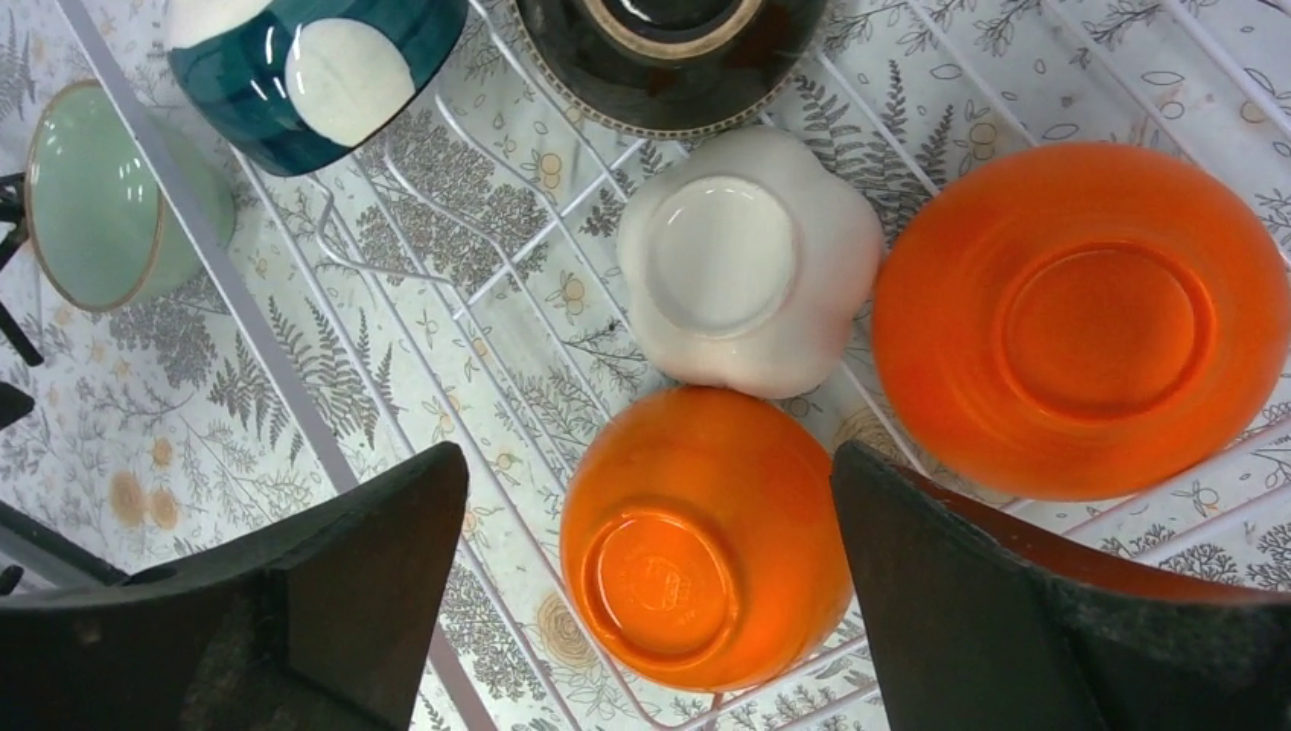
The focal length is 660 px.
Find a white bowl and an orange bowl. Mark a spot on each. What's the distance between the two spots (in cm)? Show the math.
White bowl: pixel (751, 235), depth: about 20.6 cm
Orange bowl: pixel (701, 541), depth: about 20.3 cm
Difference in the image plane: about 9.6 cm
Depth difference = 20.6 - 20.3 = 0.3 cm
Straight-line distance = sqrt(difference in the image plane^2 + depth difference^2) = sqrt(9.6^2 + 0.3^2) = 9.6 cm
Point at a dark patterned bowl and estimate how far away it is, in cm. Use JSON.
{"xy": [670, 67], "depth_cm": 18.6}
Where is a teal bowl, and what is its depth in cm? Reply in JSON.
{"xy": [114, 250], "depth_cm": 38.1}
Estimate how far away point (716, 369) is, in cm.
23.1
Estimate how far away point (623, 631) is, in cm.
22.1
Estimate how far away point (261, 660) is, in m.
0.07
